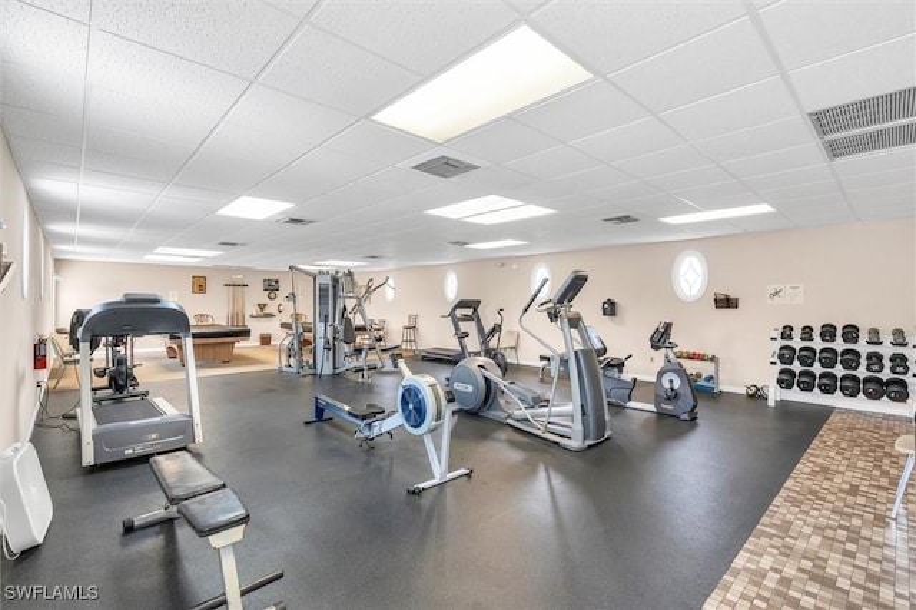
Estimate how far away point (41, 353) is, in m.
4.430
